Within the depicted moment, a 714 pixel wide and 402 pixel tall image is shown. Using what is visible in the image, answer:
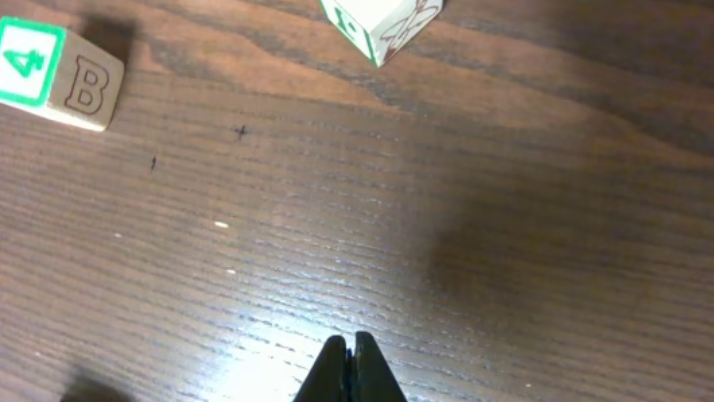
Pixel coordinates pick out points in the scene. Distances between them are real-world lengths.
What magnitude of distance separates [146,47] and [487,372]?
0.174 meters

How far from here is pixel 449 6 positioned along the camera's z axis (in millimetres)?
155

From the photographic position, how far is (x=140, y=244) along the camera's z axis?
0.163 m

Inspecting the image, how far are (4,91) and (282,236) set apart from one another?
0.346ft

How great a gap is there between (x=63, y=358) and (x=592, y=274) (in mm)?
193

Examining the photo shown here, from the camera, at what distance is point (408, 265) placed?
0.482 feet

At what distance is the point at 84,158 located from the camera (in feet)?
0.563

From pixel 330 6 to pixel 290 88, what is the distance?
0.109ft

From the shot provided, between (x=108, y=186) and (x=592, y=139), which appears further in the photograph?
(x=108, y=186)

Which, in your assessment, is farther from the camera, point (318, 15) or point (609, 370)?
point (318, 15)

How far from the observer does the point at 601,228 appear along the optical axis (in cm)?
13.9

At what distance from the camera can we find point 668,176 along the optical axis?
138 millimetres

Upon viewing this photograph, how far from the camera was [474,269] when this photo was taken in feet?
0.471

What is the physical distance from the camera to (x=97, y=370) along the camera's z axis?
16.0 centimetres

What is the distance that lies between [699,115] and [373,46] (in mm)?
103

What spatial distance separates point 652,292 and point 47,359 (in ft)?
0.709

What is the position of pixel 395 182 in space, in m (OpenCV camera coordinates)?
(0.013, -0.006, 0.151)

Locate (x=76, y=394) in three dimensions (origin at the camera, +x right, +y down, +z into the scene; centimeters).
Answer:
(-10.8, 7.4, 16.0)

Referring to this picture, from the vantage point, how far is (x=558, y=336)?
137 mm

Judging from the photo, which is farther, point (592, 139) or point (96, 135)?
point (96, 135)

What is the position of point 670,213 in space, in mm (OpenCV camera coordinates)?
(96, 4, 136)
